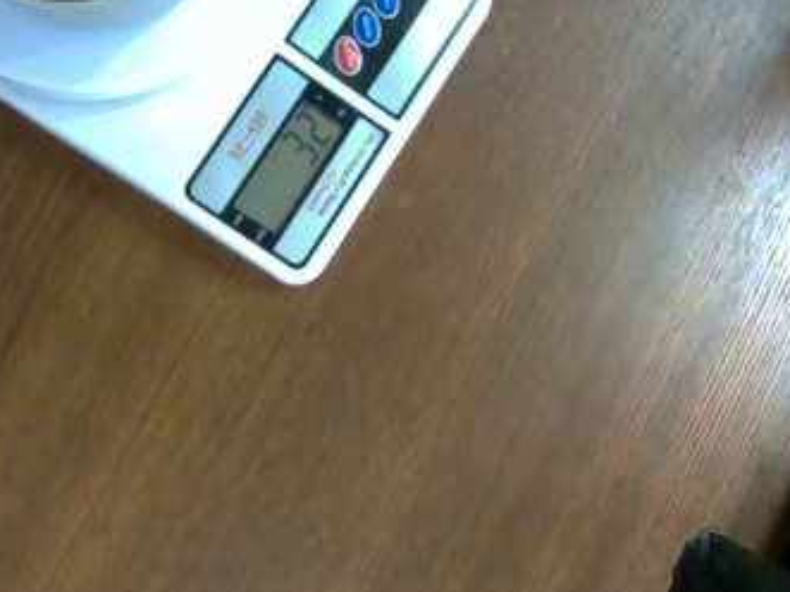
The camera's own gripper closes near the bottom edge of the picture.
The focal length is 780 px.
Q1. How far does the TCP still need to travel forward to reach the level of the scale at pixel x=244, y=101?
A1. 24 centimetres

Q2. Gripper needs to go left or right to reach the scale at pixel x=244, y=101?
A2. left

